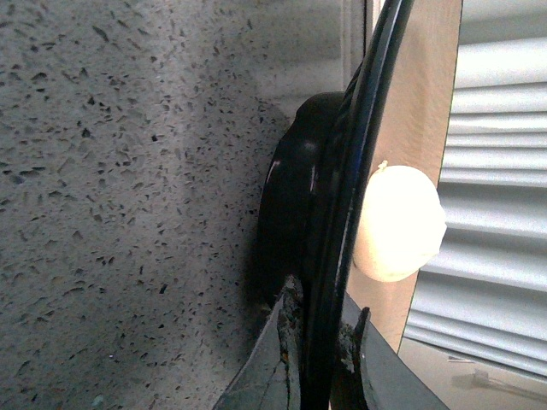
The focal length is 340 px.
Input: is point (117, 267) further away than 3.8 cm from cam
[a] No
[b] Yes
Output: b
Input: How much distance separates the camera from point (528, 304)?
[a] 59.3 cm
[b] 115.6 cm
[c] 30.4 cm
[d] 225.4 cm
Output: a
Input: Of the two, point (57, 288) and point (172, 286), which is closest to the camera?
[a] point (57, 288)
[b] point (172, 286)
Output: a
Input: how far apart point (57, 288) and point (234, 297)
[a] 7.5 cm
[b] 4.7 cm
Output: a
